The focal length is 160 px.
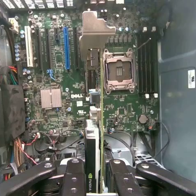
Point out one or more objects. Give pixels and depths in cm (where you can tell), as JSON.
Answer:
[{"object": "CPU socket", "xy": [118, 73], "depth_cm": 37.1}, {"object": "gpu", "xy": [93, 134]}]

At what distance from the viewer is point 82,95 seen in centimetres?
36.7

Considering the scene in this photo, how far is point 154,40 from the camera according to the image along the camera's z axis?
37.7 cm

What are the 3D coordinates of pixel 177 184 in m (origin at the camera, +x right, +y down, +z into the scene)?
(0.041, 0.044, 0.084)

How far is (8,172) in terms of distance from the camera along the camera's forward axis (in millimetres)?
242

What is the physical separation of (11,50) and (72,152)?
25.8cm

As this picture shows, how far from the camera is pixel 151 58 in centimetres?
38.1

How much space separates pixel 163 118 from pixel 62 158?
0.777 ft

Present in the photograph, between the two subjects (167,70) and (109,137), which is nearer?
(167,70)

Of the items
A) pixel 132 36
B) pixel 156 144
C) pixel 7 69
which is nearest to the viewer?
pixel 7 69

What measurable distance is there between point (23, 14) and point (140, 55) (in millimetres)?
278

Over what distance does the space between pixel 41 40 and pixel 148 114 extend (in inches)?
11.76

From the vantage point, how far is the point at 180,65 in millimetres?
306

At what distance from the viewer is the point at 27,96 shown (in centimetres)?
35.1

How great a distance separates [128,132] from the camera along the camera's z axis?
39.5 centimetres

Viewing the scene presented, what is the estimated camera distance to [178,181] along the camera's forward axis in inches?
3.41

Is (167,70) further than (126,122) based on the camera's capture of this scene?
No

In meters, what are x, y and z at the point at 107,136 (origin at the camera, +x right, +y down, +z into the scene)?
(0.021, 0.088, 0.373)
